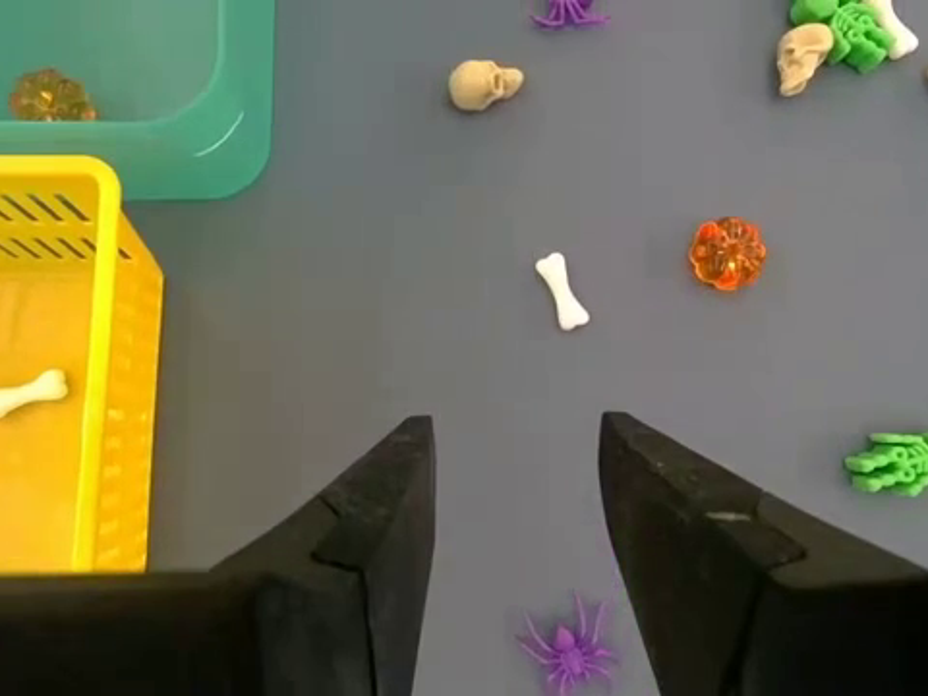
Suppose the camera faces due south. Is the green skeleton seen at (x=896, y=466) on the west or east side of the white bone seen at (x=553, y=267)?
west

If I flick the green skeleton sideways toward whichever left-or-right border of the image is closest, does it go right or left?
right

